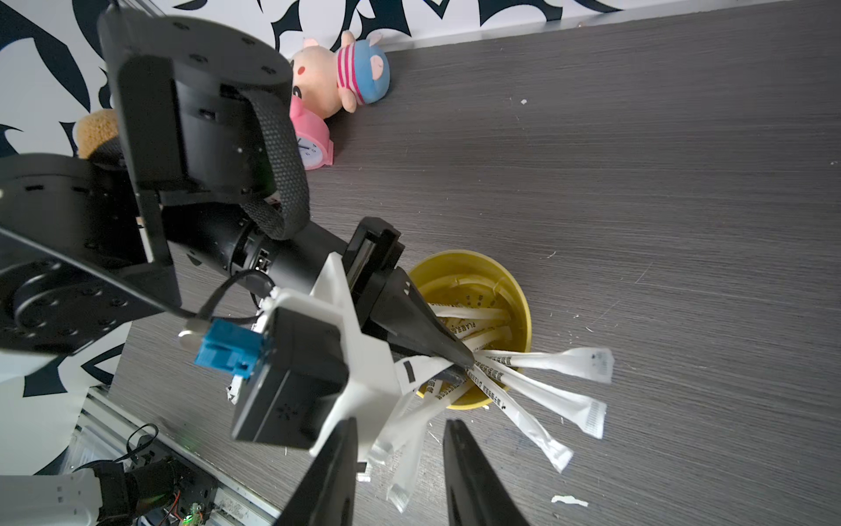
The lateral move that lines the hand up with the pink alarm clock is 14 cm to the left.
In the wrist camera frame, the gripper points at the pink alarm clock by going up.
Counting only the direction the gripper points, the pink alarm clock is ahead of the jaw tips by 41 cm.
